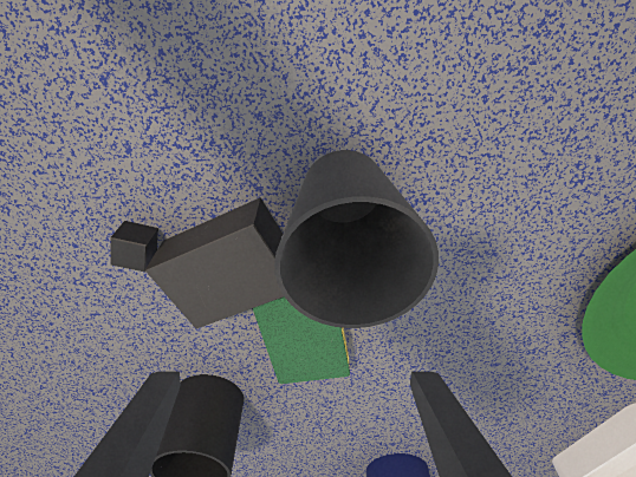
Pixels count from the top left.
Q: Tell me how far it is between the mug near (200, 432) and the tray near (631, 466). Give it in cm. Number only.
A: 54.3
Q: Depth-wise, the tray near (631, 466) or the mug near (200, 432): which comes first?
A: mug
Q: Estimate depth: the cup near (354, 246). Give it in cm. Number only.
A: 29.1
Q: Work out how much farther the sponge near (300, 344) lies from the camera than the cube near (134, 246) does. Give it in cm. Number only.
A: 5.8
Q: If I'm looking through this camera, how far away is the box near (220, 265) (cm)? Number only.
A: 28.8
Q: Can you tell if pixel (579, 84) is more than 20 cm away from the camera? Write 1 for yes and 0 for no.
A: 1
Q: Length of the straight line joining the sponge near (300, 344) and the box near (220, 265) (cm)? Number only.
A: 11.6
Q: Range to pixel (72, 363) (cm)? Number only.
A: 40.9
